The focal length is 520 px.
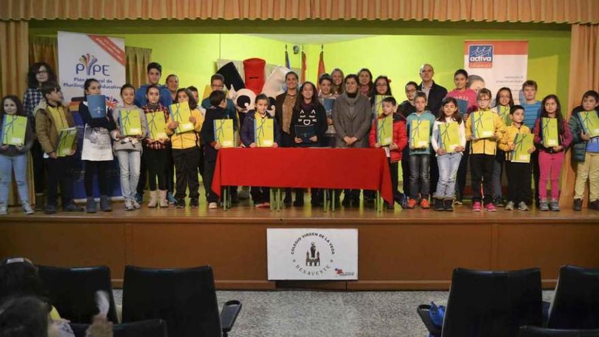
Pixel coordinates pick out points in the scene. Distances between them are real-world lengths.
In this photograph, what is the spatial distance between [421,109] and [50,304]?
4000mm

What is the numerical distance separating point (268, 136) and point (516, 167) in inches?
98.2

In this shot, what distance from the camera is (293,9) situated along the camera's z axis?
553cm

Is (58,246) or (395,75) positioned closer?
(58,246)

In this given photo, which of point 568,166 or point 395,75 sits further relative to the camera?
point 395,75

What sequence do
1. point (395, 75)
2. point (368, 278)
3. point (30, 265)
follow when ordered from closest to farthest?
1. point (30, 265)
2. point (368, 278)
3. point (395, 75)

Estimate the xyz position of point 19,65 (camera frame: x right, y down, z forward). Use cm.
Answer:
(-297, -110, 555)

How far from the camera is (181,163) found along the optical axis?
521 cm

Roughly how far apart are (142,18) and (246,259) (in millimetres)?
2850

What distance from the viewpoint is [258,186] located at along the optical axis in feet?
17.2

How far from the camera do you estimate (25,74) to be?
18.2 ft

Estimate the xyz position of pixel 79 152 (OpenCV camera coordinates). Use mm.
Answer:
(-2329, -173, 5539)

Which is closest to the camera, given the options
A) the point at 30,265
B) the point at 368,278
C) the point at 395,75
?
the point at 30,265

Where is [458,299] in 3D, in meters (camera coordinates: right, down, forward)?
(0.76, 0.63, 2.51)

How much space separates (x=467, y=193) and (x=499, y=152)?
4.04 feet

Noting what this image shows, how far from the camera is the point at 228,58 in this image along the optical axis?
8.79 metres

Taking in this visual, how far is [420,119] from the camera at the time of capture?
520cm

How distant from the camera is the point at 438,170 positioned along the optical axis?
5.54 metres

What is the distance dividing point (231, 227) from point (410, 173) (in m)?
1.96

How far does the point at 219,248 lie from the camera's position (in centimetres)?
462

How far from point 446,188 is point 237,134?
222 cm

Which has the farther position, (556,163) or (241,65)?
(241,65)

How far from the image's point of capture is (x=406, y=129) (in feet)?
17.2
